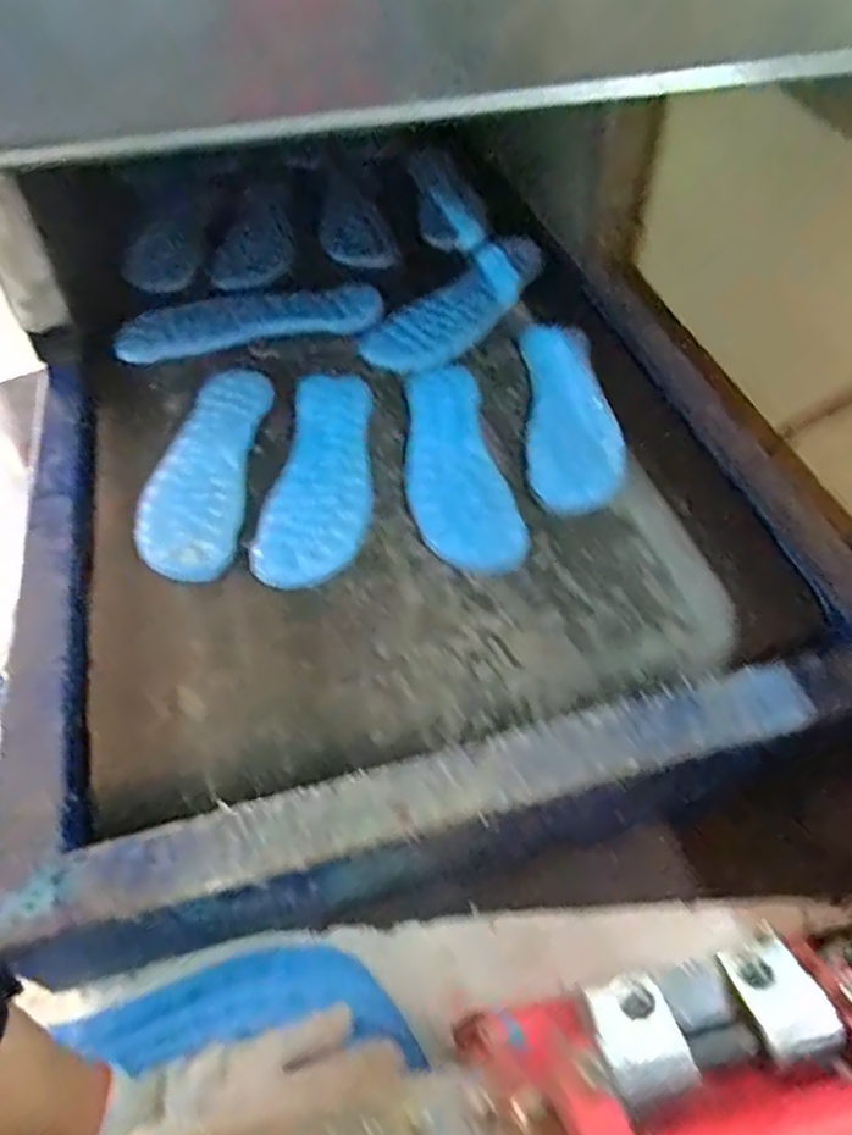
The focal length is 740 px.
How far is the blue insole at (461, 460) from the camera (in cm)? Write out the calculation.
Endpoints: (418, 374), (488, 575)
Actual span ≈ 18.0 cm
Span in pixels = √((488 - 418)² + (575 - 374)²) = 213 px
Depth = focal length · actual span / span in pixels = 740 · 18.0 / 213 = 62.5 cm
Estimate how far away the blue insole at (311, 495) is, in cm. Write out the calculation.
Endpoints: (355, 376), (292, 590)
Actual span ≈ 18.6 cm
Span in pixels = √((355 - 292)² + (590 - 376)²) = 223 px
Depth = focal length · actual span / span in pixels = 740 · 18.6 / 223 = 61.7 cm
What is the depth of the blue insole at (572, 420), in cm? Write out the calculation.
Endpoints: (569, 328), (580, 515)
Actual span ≈ 16.6 cm
Span in pixels = √((580 - 569)² + (515 - 328)²) = 187 px
Depth = focal length · actual span / span in pixels = 740 · 16.6 / 187 = 65.7 cm
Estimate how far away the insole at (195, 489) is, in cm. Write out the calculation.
Endpoints: (228, 370), (175, 581)
Actual span ≈ 18.3 cm
Span in pixels = √((228 - 175)² + (581 - 370)²) = 218 px
Depth = focal length · actual span / span in pixels = 740 · 18.3 / 218 = 62.1 cm
